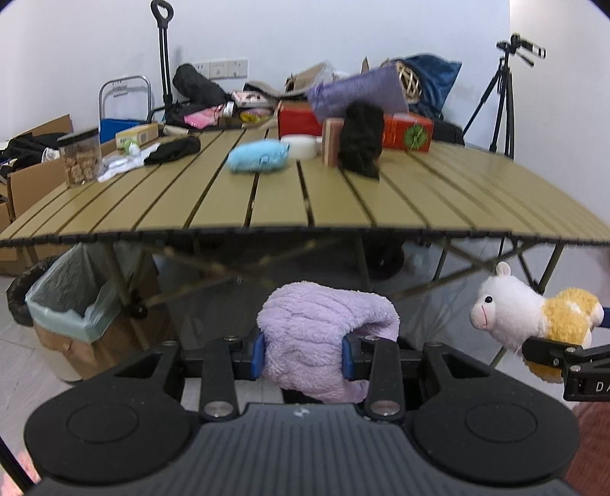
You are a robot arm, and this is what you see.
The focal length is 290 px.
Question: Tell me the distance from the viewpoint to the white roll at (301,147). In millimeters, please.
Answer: 432 millimeters.

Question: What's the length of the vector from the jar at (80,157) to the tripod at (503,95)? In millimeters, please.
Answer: 1508 millimeters.

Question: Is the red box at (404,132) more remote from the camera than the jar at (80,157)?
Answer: Yes.

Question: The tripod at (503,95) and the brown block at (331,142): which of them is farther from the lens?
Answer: The tripod.

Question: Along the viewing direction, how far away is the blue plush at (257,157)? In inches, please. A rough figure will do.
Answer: 14 inches.

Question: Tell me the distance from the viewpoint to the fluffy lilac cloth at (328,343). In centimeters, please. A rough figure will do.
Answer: 12 centimeters.

